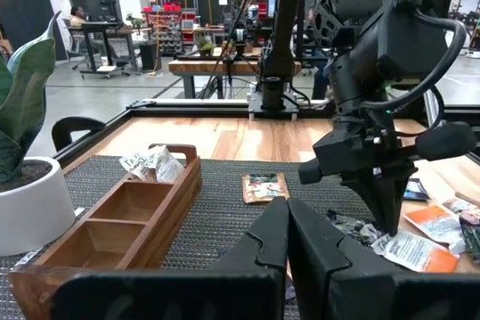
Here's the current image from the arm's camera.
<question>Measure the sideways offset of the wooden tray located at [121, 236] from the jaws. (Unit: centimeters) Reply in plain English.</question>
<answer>Relative to the jaws, the side-to-side position of the wooden tray located at [121, 236] is 16.4 centimeters left.</answer>
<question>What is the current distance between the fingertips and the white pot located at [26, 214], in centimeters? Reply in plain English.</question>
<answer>The distance separating the white pot located at [26, 214] from the fingertips is 32.7 centimeters.</answer>
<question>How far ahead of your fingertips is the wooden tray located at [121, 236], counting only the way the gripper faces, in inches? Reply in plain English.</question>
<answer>In the pointing direction, the distance still to close between the jaws and the wooden tray located at [121, 236] is 6.5 inches.</answer>
